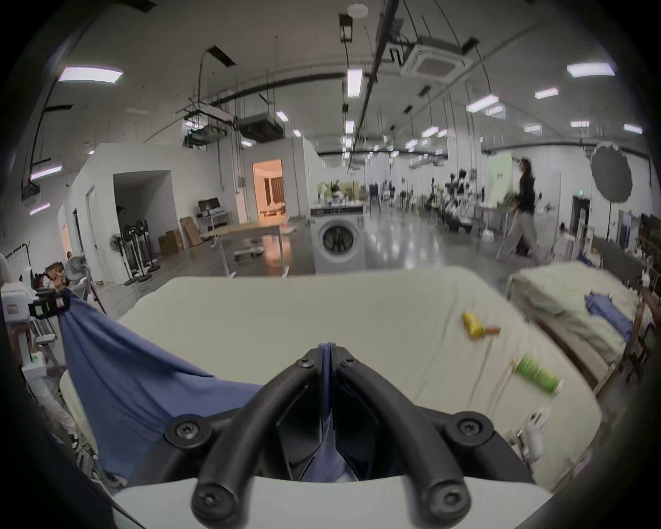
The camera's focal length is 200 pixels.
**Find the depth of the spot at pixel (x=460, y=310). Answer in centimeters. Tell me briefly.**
The depth is 65 cm.

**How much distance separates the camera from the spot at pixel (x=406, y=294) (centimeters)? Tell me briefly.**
Somewhere near 81 cm.

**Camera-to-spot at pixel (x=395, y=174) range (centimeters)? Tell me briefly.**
747 cm.

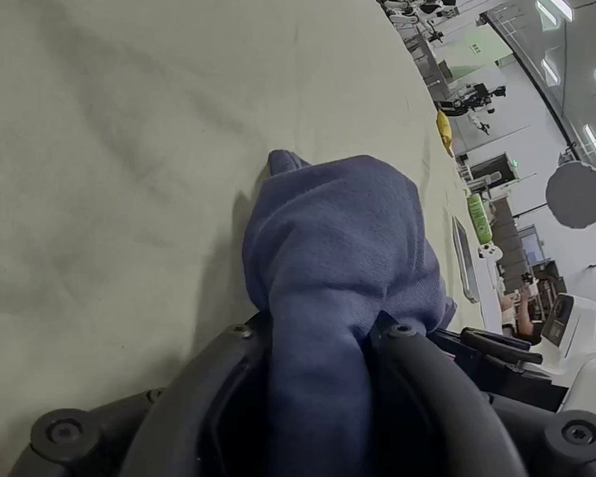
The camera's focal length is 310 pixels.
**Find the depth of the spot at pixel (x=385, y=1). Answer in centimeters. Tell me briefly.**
The depth is 447 cm.

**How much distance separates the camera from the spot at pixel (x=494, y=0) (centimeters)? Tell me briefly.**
Somewhere near 471 cm.

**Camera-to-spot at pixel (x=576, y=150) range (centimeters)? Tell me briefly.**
651 cm.

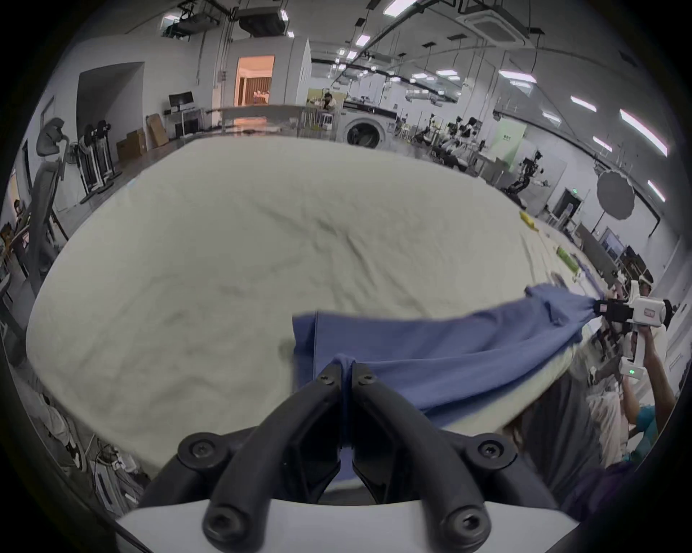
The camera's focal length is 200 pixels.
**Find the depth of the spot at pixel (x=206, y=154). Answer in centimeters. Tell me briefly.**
The depth is 53 cm.

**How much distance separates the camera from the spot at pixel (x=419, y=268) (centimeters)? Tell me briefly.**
Somewhere near 31 cm.

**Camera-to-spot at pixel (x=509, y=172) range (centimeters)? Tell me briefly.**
363 cm.

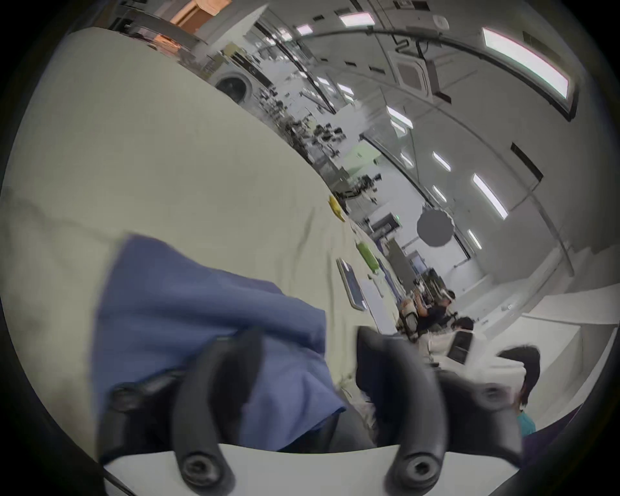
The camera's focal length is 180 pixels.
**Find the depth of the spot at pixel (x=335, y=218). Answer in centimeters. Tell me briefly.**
The depth is 84 cm.

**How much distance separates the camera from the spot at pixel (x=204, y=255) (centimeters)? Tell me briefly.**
Somewhere near 17 cm.

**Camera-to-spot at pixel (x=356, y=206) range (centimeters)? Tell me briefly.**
530 cm.

